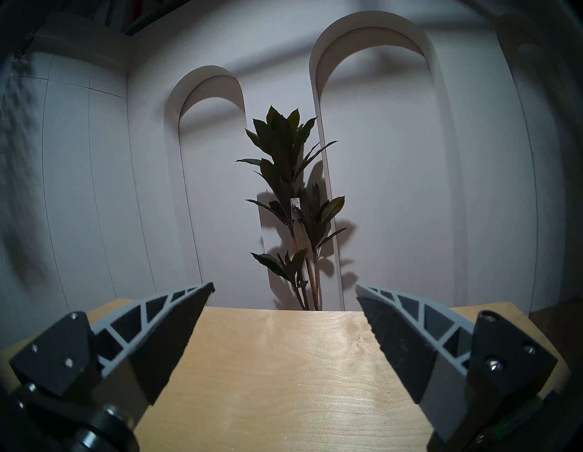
Question: depth of the spot at (x=431, y=42)
In m, please. Answer in JSON.
Answer: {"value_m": 1.09}

Question: Is the spot at (x=372, y=54) or the spot at (x=231, y=90) the nearer one? Answer in JSON.
Answer: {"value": "spot at (x=372, y=54)"}

Question: Depth to the spot at (x=299, y=225), please. In m, please. Answer in JSON.
Answer: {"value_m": 1.36}

Question: What's the straight distance from the spot at (x=448, y=121) over to the spot at (x=449, y=114)? In m, please. Answer in JSON.
Answer: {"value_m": 0.04}

Question: What's the distance between the spot at (x=318, y=125) and the spot at (x=431, y=42)? In m, please. Answer in JSON.
Answer: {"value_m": 0.88}

Question: Give me the depth of the spot at (x=318, y=125). In m, please. Answer in JSON.
Answer: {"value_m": 1.43}

